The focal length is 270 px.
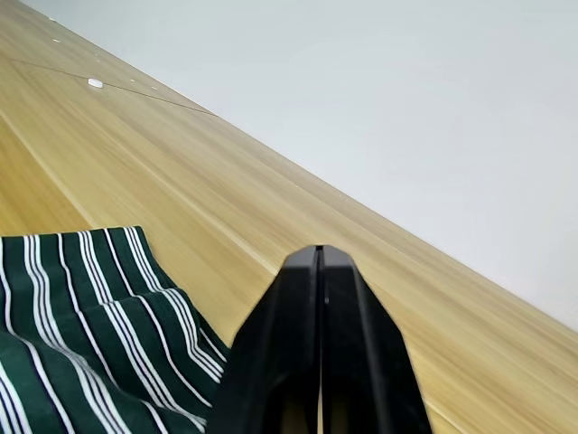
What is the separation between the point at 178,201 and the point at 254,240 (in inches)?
4.28

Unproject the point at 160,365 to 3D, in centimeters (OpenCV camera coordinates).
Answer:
(-8.5, 8.3, 17.1)

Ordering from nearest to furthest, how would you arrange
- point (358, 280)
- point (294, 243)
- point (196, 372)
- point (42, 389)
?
point (358, 280)
point (42, 389)
point (196, 372)
point (294, 243)

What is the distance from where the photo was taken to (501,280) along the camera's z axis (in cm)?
57.3

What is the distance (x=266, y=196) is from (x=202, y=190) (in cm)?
11.3

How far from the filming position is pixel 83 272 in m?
0.20

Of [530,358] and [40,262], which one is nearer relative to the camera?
[40,262]

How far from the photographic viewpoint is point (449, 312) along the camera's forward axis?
40.4 centimetres

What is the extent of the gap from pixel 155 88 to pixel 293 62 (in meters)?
0.38

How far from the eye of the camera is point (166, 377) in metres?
0.17

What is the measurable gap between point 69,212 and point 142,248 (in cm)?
8.0

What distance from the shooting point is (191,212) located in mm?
342

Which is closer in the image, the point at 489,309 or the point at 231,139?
the point at 489,309

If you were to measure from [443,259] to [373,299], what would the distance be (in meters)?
0.59

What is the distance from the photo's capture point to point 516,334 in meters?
0.43

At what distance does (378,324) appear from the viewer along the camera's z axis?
0.06 metres

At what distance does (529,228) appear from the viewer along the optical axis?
1.743 ft

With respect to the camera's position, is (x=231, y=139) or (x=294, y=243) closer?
(x=294, y=243)

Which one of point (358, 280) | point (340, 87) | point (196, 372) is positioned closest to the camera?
point (358, 280)

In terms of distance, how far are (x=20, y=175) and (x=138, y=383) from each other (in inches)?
9.89

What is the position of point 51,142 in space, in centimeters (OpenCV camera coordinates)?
(-29.7, -10.9, 33.1)

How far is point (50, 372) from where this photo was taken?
0.444 ft

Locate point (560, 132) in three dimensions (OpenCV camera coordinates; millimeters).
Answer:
(460, -174, 470)
